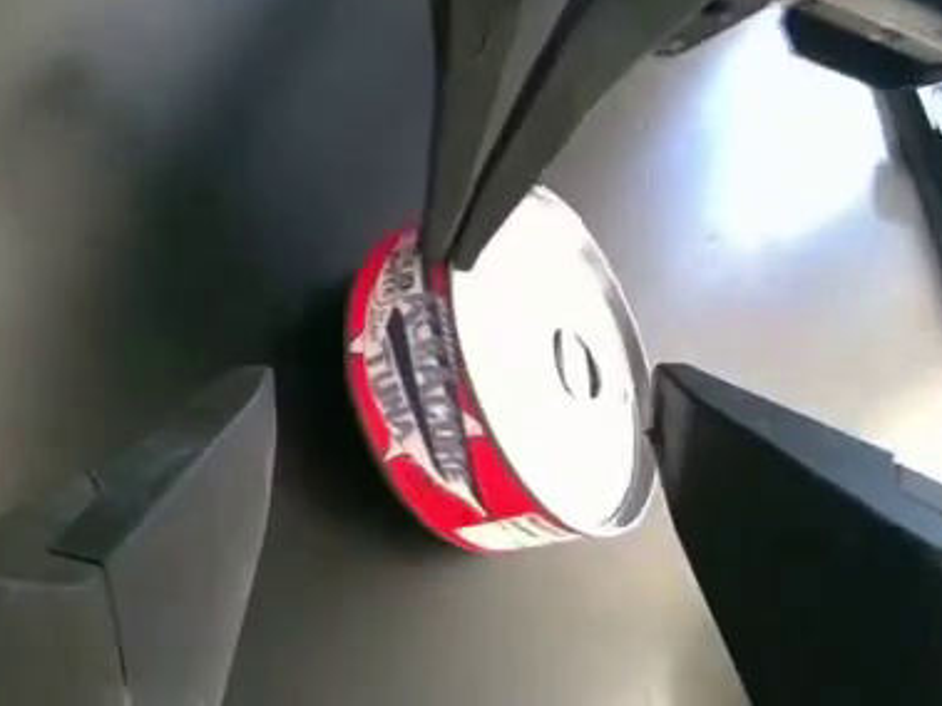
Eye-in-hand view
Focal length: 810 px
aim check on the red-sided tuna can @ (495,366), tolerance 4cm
Yes.
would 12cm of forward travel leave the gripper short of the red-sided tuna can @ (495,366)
No.
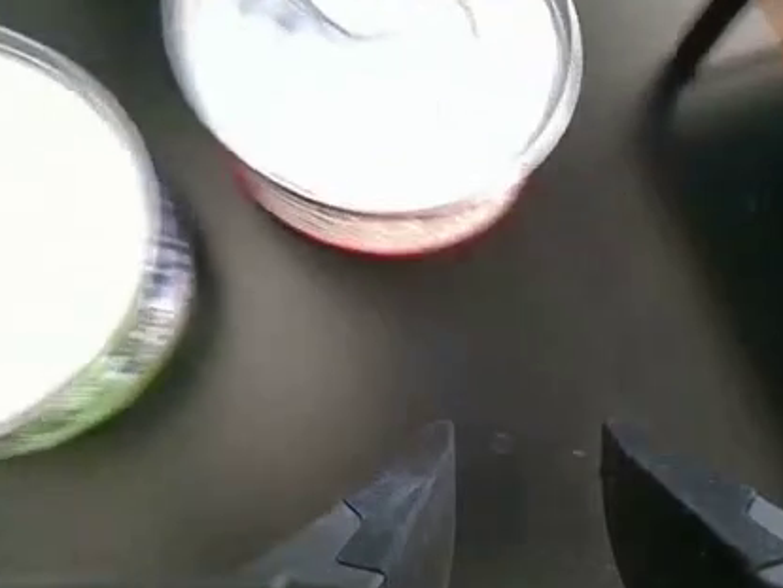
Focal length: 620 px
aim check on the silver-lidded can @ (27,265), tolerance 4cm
No.
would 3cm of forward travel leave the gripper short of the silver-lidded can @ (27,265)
No.
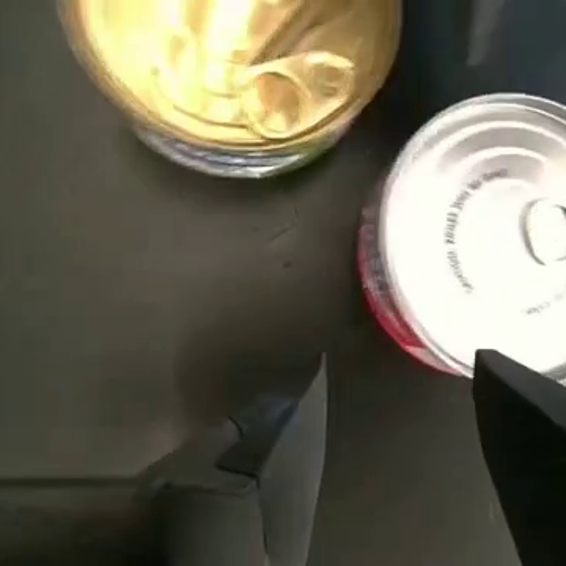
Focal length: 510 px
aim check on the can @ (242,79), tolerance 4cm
No.
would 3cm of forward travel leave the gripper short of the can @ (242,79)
Yes.
